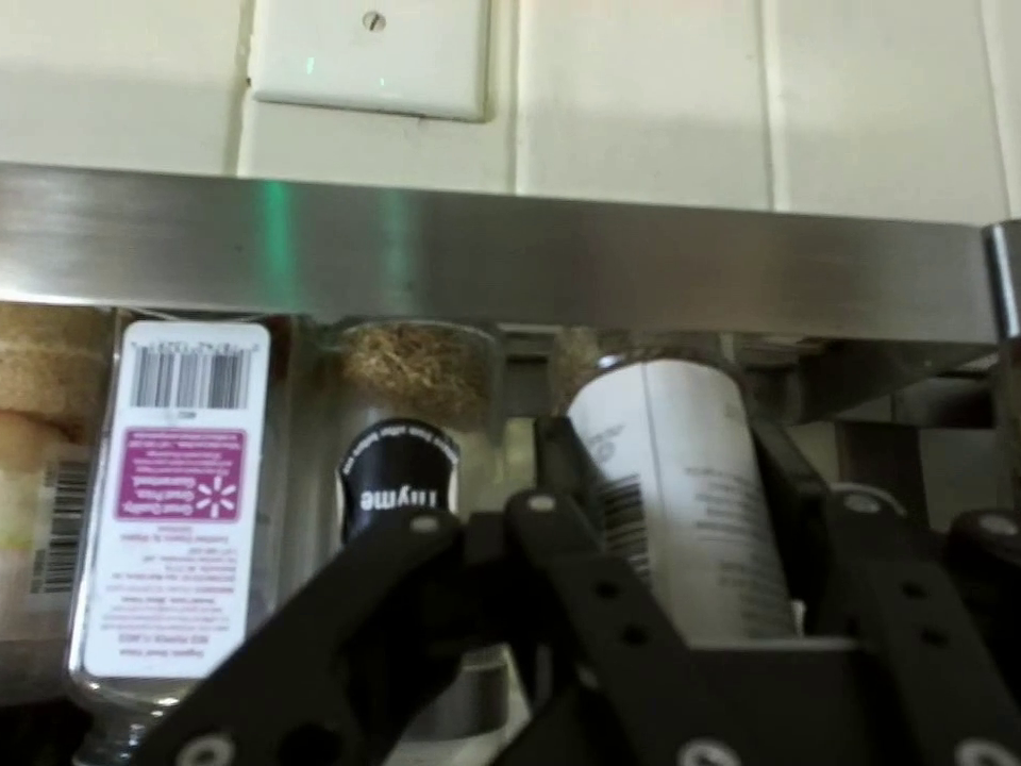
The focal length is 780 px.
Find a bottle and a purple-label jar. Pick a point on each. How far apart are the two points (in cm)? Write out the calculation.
Bottle: pixel (712, 512), depth ≈ 13.6 cm
Purple-label jar: pixel (188, 512), depth ≈ 15.4 cm
Offset in the image plane ≈ 9.9 cm
Depth offset = 15.4 − 13.6 = 1.8 cm
Total distance = √(offset in the image plane² + depth offset²) = √(9.9² + 1.8²) = 10.1 cm
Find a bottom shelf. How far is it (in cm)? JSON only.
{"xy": [462, 238], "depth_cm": 13.9}
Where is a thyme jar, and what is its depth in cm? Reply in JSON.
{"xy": [401, 479], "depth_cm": 16.0}
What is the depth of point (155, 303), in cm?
13.0
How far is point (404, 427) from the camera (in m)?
0.16
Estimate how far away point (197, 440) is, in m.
0.16
